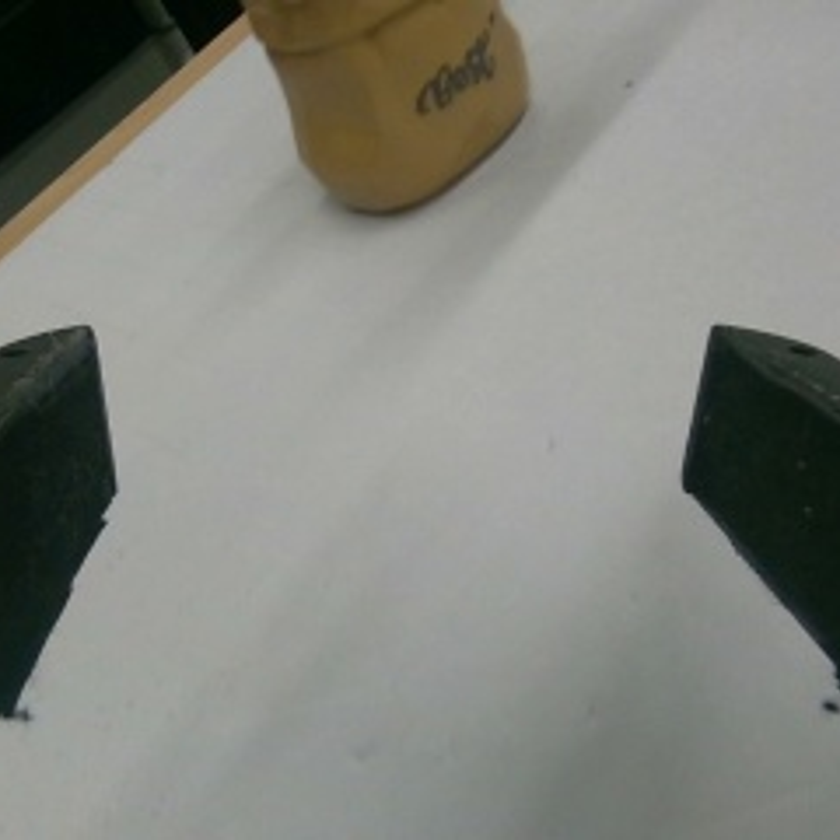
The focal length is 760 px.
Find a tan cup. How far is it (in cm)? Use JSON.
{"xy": [400, 68], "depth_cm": 22.5}
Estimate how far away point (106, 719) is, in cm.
17.7
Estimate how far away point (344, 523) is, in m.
0.185
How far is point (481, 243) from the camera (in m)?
0.232
